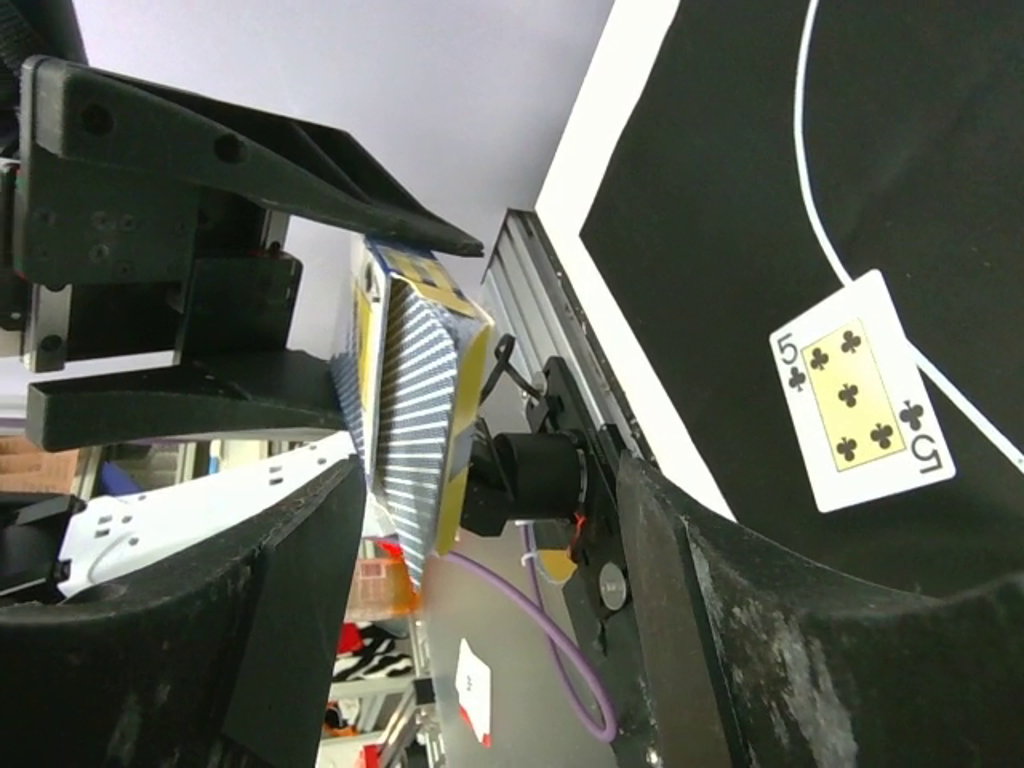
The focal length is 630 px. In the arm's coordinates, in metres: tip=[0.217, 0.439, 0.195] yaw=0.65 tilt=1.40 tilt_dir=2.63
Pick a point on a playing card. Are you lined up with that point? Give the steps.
Playing card: at (869, 432)
Where the gripper would land if lowered straight down: (490, 470)
Gap right in the image ~ -0.034 m (as if seen from straight overhead; perspective puts the point's pixel right of the landing spot)
Gap up in the image ~ 0.027 m
Image right, in the arm's axes = (cos(yaw), sin(yaw)) = (cos(0.65), sin(0.65)) = (0.796, 0.605)
Image up, in the arm's axes = (-sin(yaw), cos(yaw)) = (-0.605, 0.796)
Move = gap right * image right + gap up * image up = -0.034 * (0.796, 0.605) + 0.027 * (-0.605, 0.796) = (-0.043, 0.001) m
Target = tip + move = (0.217, 0.439) + (-0.043, 0.001) = (0.174, 0.440) m
Length of the move = sqrt((-0.043)**2 + 0.001**2) = 0.043 m
Lined up (within 0.02 m)? 0.043 >= 0.02, so no
